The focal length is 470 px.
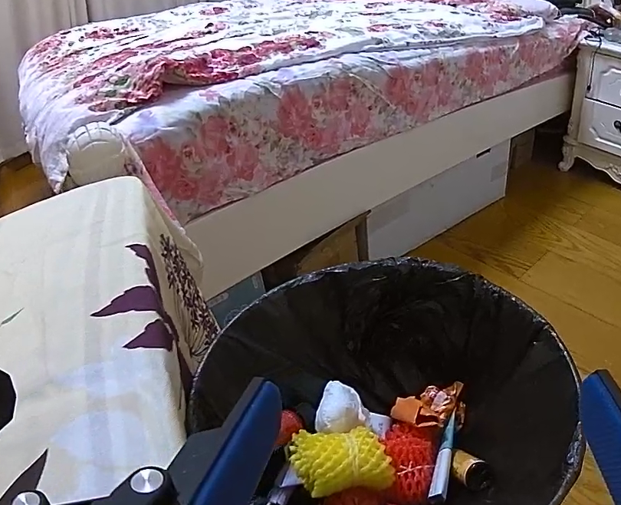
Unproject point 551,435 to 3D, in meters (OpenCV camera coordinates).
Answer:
(0.156, 0.125, 0.268)

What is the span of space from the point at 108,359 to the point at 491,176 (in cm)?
140.2

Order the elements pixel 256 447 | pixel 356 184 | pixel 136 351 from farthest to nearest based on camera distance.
pixel 356 184 > pixel 136 351 > pixel 256 447

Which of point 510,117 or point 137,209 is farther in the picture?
point 510,117

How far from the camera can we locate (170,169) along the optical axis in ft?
2.423

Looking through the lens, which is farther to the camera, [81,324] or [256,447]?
[81,324]

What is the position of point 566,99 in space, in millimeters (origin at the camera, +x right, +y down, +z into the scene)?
(940, -598, 1528)

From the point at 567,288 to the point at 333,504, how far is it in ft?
3.488

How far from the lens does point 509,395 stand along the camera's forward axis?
0.338m

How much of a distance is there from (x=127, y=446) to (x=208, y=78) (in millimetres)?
700

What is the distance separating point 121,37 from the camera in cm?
160.1

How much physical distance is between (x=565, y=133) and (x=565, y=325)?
103.0 cm

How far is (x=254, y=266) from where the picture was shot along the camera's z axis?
950 mm

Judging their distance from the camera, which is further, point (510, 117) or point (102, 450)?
point (510, 117)

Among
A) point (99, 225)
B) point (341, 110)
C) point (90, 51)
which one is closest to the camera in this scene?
point (99, 225)

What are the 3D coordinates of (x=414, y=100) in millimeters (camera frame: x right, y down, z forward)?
(227, -349, 1025)

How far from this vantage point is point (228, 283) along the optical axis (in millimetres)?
926

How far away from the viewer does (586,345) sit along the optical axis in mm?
956

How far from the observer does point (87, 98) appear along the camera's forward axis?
715 mm

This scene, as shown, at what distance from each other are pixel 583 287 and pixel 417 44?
0.780 meters

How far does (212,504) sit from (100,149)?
63.2cm

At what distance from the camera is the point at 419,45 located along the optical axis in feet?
3.337

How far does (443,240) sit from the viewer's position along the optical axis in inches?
54.22
